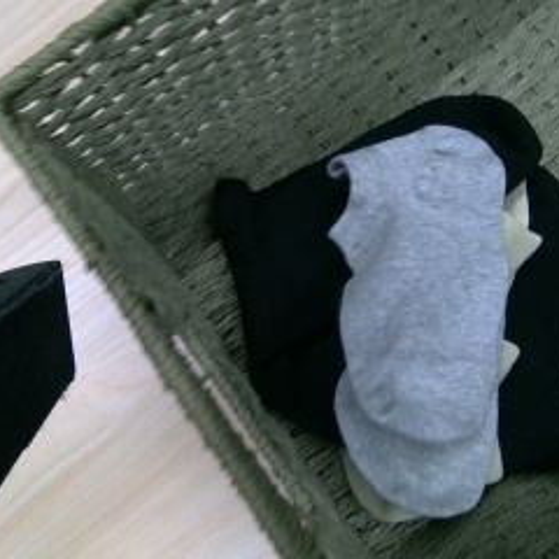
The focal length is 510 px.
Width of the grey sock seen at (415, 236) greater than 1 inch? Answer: yes
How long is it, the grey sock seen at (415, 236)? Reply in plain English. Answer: Probably 6.1 inches.
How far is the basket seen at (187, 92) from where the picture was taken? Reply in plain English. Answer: The camera is 8.6 inches from the basket seen at (187, 92).
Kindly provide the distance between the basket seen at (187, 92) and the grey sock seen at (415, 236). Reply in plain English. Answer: 4.6 inches
